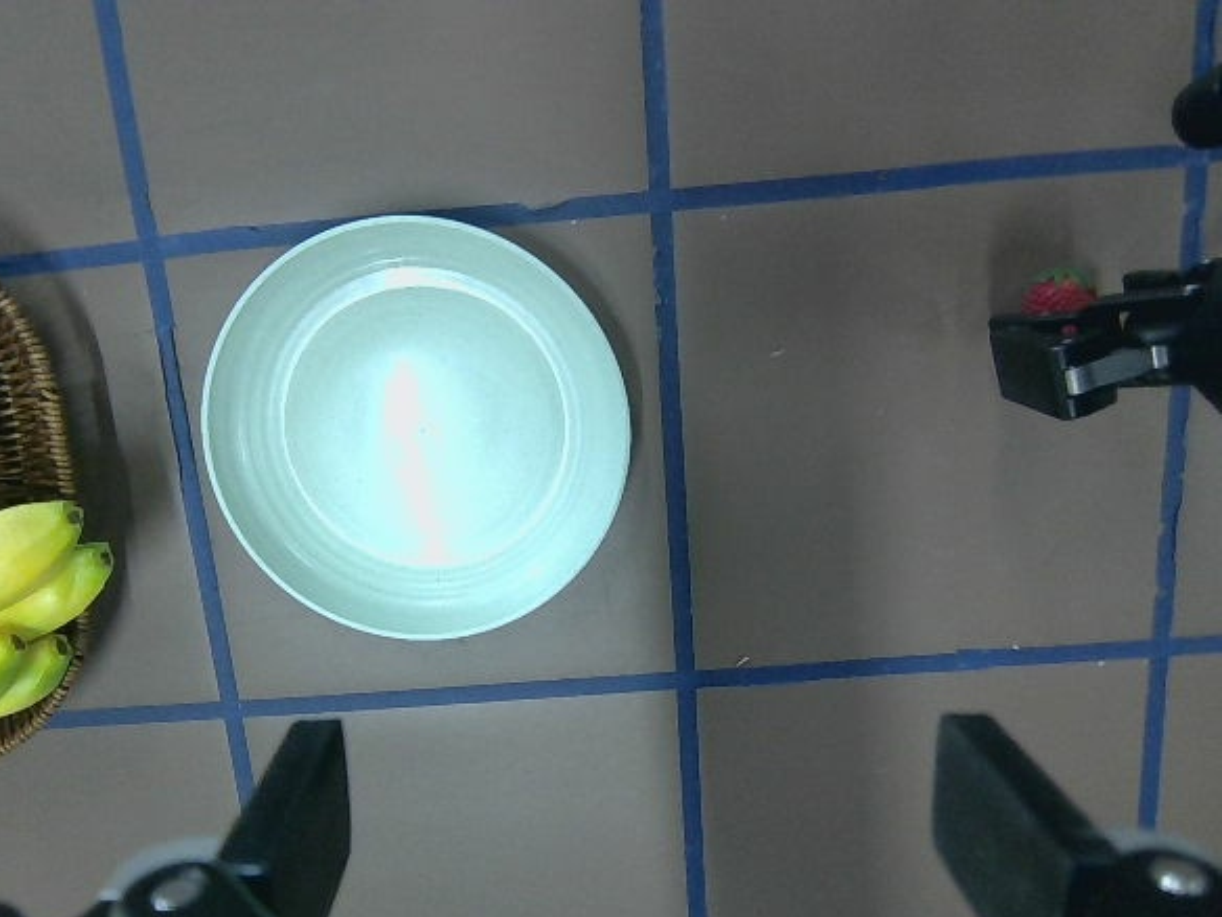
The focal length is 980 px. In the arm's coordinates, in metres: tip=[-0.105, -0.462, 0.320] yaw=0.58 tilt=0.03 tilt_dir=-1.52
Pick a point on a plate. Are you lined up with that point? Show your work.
Plate: at (415, 423)
Where the gripper would land: (618, 434)
Offset right in the picture ≈ -0.096 m
Offset up in the picture ≈ 0.005 m
Picture right, in the arm's axes = (cos(yaw), sin(yaw)) = (cos(0.58), sin(0.58)) = (0.836, 0.548)
Picture up, in the arm's axes = (-sin(yaw), cos(yaw)) = (-0.548, 0.836)
Move = offset right × picture right + offset up × picture up = -0.096 × (0.836, 0.548) + 0.005 × (-0.548, 0.836) = (-0.083, -0.048) m
New position = tip + move = (-0.105, -0.462) + (-0.083, -0.048) = (-0.188, -0.510) m
Distance to move = √((-0.083)² + (-0.048)²) = 0.096 m
Lined up (within 0.02 m)? 0.096 ≥ 0.02, so no
